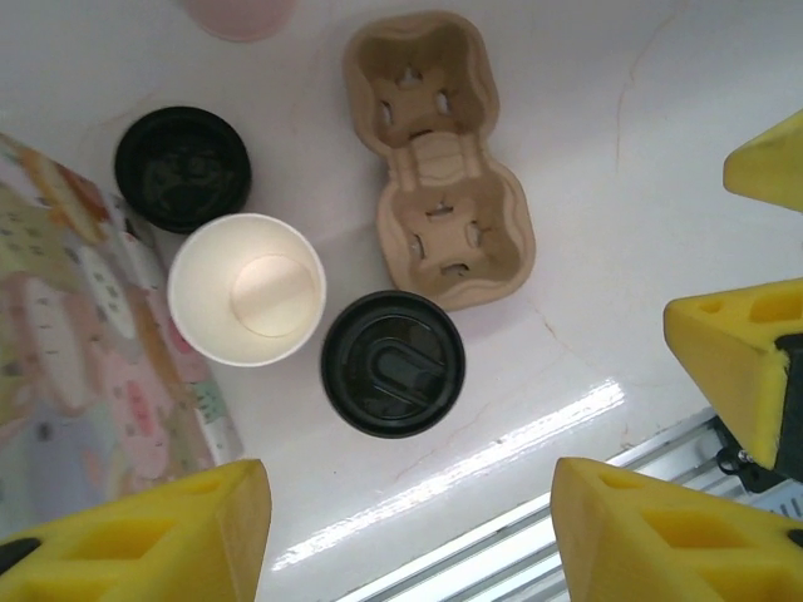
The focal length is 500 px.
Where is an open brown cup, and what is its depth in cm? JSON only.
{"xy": [247, 289], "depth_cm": 36.4}
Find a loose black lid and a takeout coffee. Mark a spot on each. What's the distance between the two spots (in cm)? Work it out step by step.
Loose black lid: pixel (183, 169), depth ≈ 35.9 cm
Takeout coffee: pixel (392, 361), depth ≈ 28.4 cm
Offset across the image ≈ 20.2 cm
Depth offset = 35.9 − 28.4 = 7.5 cm
Straight-line distance = √(offset across the image² + depth offset²) = √(20.2² + 7.5²) = 21.5 cm
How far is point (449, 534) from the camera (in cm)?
38.8
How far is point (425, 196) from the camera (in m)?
0.362
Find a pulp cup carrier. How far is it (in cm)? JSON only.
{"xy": [439, 164], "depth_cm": 34.6}
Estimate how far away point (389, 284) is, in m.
0.391
